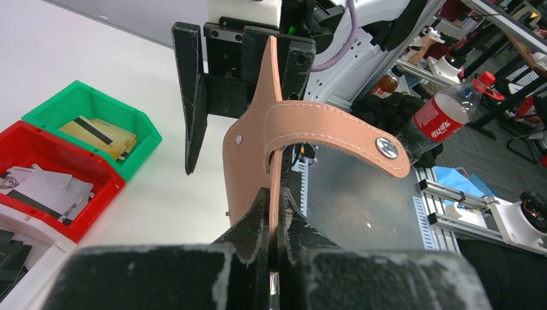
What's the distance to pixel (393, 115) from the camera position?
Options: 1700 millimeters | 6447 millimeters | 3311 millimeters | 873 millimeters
873 millimeters
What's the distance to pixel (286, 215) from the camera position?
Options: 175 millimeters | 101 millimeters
101 millimeters
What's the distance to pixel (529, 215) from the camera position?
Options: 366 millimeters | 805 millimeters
805 millimeters
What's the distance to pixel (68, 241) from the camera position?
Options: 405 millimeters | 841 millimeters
405 millimeters
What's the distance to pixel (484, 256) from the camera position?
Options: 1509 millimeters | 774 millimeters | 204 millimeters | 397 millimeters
774 millimeters
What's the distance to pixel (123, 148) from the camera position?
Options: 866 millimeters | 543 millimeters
543 millimeters
